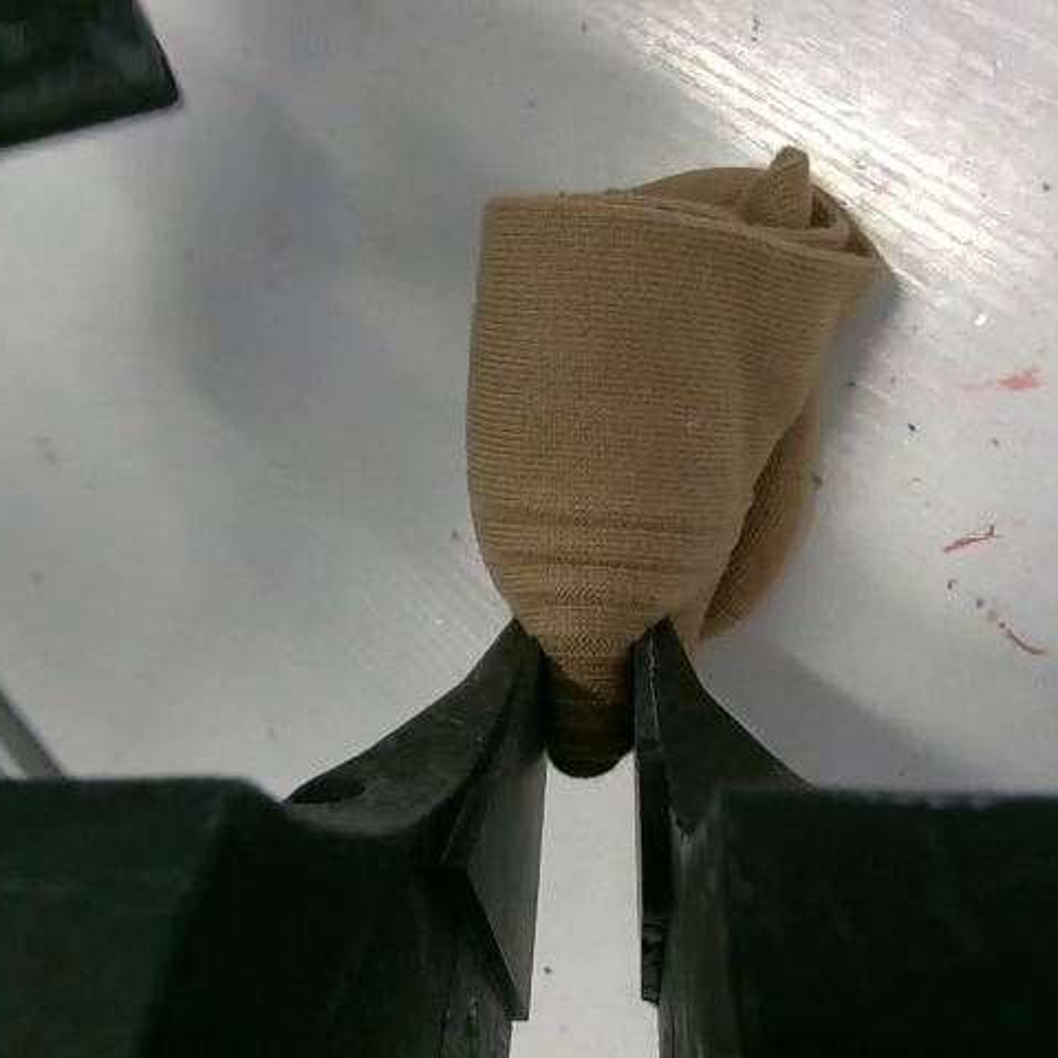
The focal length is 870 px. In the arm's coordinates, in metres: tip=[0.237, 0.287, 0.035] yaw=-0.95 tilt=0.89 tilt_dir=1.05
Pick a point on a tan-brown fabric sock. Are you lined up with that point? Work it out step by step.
Tan-brown fabric sock: at (642, 419)
Spot straight below the gripper: (661, 606)
Gap right in the picture ~ 0.018 m (measured in the arm's xy plane; from this camera angle, the point appears left of the landing spot)
Gap up in the picture ~ 0.035 m
Picture right, in the arm's axes = (cos(yaw), sin(yaw)) = (cos(-0.95), sin(-0.95)) = (0.582, -0.813)
Picture up, in the arm's axes = (-sin(yaw), cos(yaw)) = (0.813, 0.582)
Move = gap right * picture right + gap up * picture up = 0.018 * (0.582, -0.813) + 0.035 * (0.813, 0.582) = (0.039, 0.006) m
Target = tip + move = (0.237, 0.287) + (0.039, 0.006) = (0.276, 0.293) m
Distance to move = sqrt(0.039**2 + 0.006**2) = 0.039 m
Lined up (within 0.02 m)? 0.039 >= 0.02, so no
